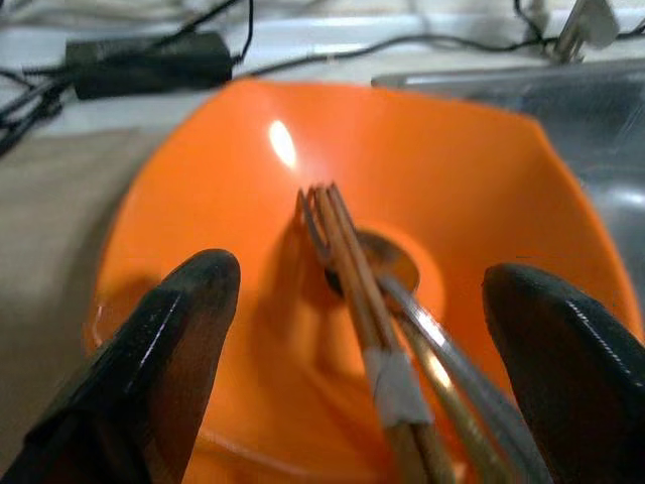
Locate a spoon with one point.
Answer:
[391,266]

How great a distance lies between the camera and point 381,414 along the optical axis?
0.348 ft

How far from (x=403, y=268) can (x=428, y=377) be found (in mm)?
74

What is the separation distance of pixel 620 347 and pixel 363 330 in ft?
0.257

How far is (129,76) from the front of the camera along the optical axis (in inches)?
13.17

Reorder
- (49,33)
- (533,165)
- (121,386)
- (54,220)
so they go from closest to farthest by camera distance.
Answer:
(121,386) → (533,165) → (54,220) → (49,33)

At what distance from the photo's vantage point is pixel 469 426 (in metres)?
0.109

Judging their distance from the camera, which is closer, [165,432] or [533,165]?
[165,432]

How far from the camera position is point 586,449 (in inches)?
2.55

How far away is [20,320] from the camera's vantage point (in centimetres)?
18.7

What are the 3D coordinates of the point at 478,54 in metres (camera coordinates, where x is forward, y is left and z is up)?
(0.476, -0.178, 0.222)

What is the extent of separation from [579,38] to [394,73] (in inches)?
8.64

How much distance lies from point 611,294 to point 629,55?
0.526 metres

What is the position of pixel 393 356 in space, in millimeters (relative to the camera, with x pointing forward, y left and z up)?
(119, -20, -33)

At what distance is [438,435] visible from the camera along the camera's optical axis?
101 millimetres

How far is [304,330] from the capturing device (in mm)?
186

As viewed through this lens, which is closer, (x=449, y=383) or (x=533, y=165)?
(x=449, y=383)

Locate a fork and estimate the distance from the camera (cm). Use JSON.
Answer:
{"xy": [309, 213], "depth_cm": 20.9}

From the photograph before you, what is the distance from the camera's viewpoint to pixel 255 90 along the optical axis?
208 mm
